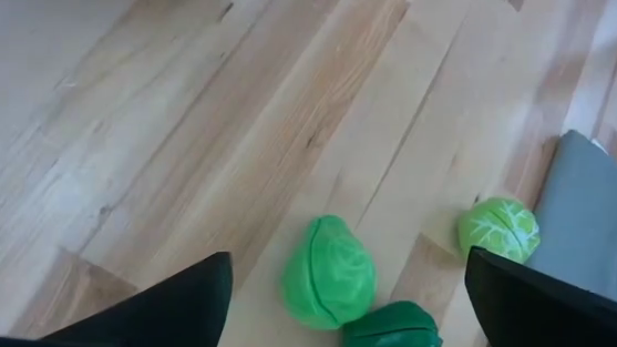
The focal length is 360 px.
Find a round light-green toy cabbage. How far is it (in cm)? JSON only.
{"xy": [499, 227], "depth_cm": 22.5}
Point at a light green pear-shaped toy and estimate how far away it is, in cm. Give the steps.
Position in the image: (328, 282)
Edges: (306, 325), (355, 237)
Span in the image = sqrt((355 - 306)**2 + (325 - 237)**2) = 101 px
Real span ~ 5.0 cm
Depth = focal length * real span / span in the image = 360 * 5.0 / 101 = 17.8 cm
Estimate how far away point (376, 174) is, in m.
0.239
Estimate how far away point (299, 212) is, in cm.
21.6
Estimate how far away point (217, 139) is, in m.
0.202
